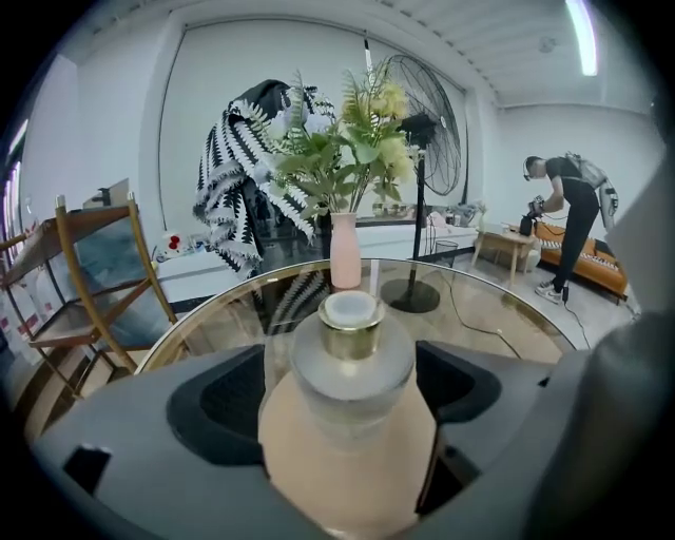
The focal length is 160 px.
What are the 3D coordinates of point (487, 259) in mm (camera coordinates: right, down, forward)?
(1913, -117, 1629)

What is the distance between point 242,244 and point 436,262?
168.5 centimetres

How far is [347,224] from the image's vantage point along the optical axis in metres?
0.24

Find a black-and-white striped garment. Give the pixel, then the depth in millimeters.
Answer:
(237, 173), 425 millimeters

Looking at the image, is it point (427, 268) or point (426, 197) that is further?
point (426, 197)

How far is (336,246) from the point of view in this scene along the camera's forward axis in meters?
0.26

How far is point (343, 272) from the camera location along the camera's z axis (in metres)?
0.27

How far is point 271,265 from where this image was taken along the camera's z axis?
0.59m

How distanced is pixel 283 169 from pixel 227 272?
986 millimetres

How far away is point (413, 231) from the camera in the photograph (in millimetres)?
1393

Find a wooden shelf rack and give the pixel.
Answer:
[90, 284]

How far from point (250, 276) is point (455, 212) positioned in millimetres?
2300

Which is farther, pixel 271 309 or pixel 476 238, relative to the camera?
pixel 476 238

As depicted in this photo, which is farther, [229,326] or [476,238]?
[476,238]

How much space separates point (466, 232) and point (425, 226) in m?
0.78

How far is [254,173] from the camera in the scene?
23.5cm

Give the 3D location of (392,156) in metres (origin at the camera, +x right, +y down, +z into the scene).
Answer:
(0.068, -0.144, 0.174)

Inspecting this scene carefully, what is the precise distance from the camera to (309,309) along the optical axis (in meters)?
0.24

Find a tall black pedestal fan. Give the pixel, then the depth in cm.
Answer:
(422, 136), 62.3 cm

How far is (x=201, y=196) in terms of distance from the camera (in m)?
0.43
